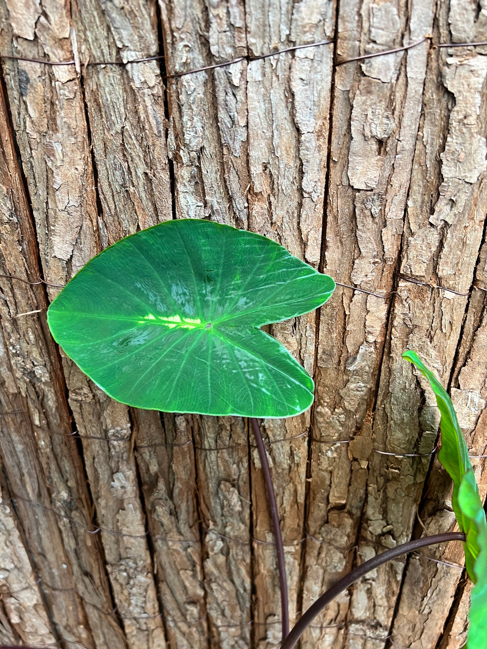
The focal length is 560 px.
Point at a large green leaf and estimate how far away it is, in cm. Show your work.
Location: (191, 320)
Opposite edges: (49, 309), (322, 303)
Size in the image = √((322 - 49)² + (309 - 303)²) = 273 px
Actual size ≈ 22.0 cm
Distance = focal length × actual size / size in the image = 560 × 22.0 / 273 = 45.1 cm
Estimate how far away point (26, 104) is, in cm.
48.5
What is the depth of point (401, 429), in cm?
55.9
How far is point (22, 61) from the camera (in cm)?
47.2
